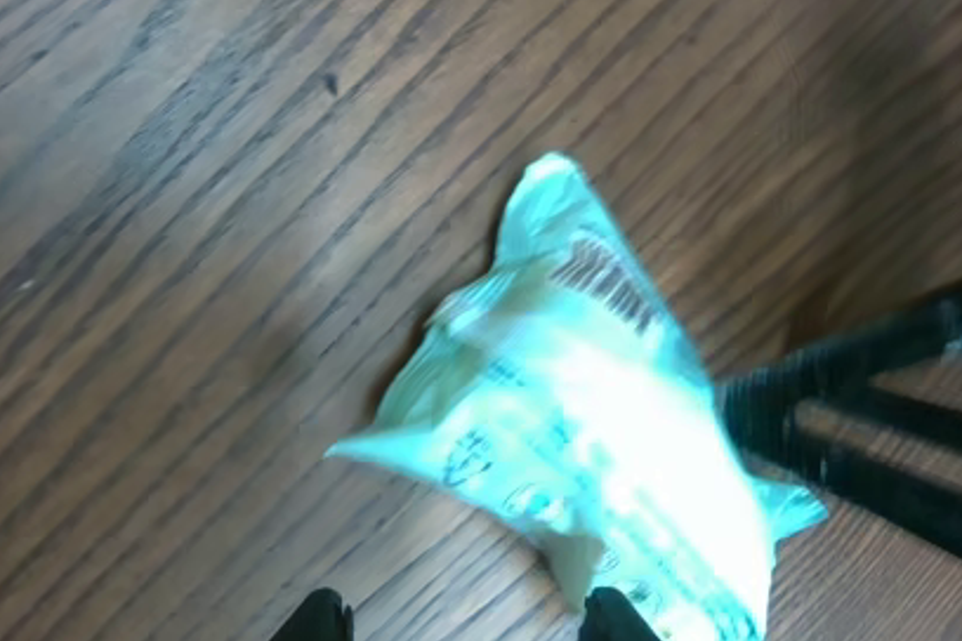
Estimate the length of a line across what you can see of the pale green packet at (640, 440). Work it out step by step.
Real size ≈ 9.3 cm
Edge pixels: (444, 303), (778, 536)
Apparent size = √((778 − 444)² + (536 − 303)²) = 407 px
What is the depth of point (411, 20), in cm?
16.9
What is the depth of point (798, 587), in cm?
22.6
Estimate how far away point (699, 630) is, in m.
0.168
